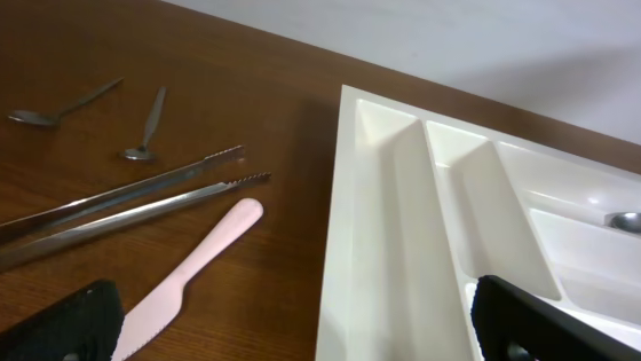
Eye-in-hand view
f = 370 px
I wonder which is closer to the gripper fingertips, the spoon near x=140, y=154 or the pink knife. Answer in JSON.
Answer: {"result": "pink knife"}
